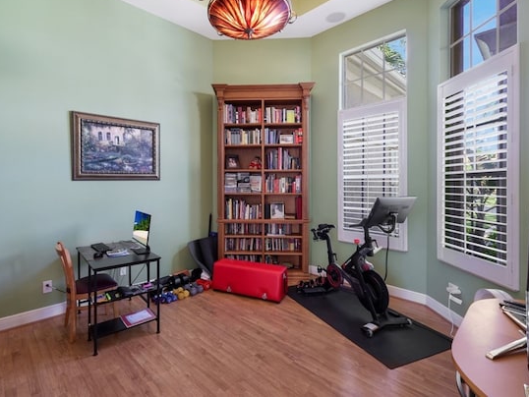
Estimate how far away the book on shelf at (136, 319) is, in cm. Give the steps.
Opposite edges: (123, 323), (154, 313)
Physical size ≈ 30.4 cm
Apparent size = sqrt((154 - 123)^2 + (323 - 313)^2) = 33 px
Focal length ≈ 280 px
Distance = focal length * physical size / apparent size = 280 * 30.4 / 33 = 257.9 cm
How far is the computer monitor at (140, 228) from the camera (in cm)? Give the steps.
Opposite edges: (143, 212), (140, 244)
Physical size ≈ 33.2 cm
Apparent size = sqrt((143 - 140)^2 + (244 - 212)^2) = 32 px
Distance = focal length * physical size / apparent size = 280 * 33.2 / 32 = 290.5 cm
